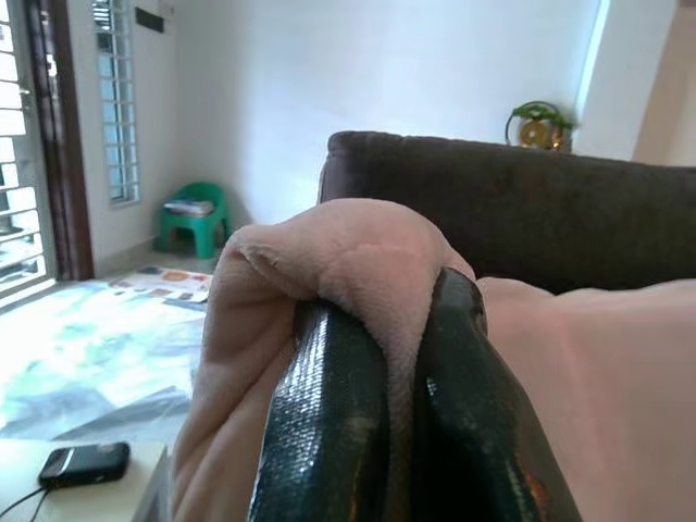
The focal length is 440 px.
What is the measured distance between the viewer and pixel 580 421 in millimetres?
93

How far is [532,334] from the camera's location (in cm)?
10.5

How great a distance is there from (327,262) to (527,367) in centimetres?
5.7

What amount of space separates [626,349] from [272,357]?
8.5 cm

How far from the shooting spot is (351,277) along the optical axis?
6.7cm

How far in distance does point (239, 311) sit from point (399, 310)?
44mm

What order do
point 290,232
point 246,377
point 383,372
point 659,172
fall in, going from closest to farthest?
point 383,372 < point 290,232 < point 246,377 < point 659,172

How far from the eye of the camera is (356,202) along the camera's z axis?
85 mm

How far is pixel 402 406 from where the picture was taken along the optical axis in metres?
0.060

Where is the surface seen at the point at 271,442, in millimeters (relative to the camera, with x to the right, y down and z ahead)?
(-10, 24, 56)

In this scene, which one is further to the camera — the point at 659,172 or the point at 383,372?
the point at 659,172

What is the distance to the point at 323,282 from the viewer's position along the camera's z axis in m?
0.070

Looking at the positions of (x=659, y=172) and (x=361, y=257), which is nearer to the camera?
(x=361, y=257)

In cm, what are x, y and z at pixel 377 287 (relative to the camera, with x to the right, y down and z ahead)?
(0.4, 0.5, 6.5)

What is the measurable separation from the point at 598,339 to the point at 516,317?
20 millimetres

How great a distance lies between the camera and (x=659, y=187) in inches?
27.08

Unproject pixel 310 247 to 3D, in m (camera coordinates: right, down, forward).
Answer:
(-0.007, -0.001, 0.073)

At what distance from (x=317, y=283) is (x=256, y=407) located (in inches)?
1.65

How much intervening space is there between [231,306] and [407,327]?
0.046 m

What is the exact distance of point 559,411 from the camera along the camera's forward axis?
93 mm

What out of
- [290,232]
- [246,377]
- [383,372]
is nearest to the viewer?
[383,372]

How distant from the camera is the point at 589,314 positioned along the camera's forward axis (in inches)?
4.52

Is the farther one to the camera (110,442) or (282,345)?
(110,442)
